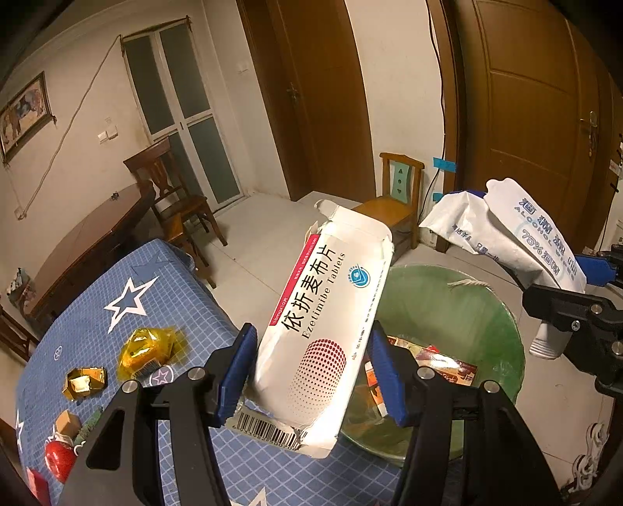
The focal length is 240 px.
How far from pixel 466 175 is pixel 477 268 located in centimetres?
50.9

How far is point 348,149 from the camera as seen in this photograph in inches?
59.45

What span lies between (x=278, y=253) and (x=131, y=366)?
4.361ft

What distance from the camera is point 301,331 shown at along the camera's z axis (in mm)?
105

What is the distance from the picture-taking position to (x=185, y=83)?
56.53 inches

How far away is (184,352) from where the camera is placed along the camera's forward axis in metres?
0.254

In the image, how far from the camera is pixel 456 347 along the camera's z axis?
279mm

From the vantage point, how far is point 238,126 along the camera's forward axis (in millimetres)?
1920

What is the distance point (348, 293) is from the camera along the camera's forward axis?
4.72 inches

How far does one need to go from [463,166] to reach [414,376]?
1.280 metres

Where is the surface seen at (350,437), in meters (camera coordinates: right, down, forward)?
(0.032, 0.144, 0.161)

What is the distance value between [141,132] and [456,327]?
7.373ft

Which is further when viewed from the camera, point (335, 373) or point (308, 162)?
point (308, 162)

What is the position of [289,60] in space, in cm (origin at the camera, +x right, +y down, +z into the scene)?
(-16.1, -149.6, 127.1)

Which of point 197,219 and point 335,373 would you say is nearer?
point 335,373

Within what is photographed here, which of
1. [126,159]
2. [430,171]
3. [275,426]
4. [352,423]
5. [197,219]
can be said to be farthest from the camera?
[197,219]

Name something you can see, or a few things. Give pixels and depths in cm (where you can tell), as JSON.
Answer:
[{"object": "blue star-patterned tablecloth", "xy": [164, 296], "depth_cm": 34.1}, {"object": "white Ezetimibe tablet box", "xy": [323, 335], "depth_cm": 10.7}, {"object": "green-lined trash bin", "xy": [460, 315], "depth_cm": 27.1}, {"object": "small brown cube", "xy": [66, 422]}, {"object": "wipes pack", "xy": [506, 238], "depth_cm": 9.4}, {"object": "gold wrapper", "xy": [84, 383]}]

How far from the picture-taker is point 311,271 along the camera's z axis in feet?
0.401
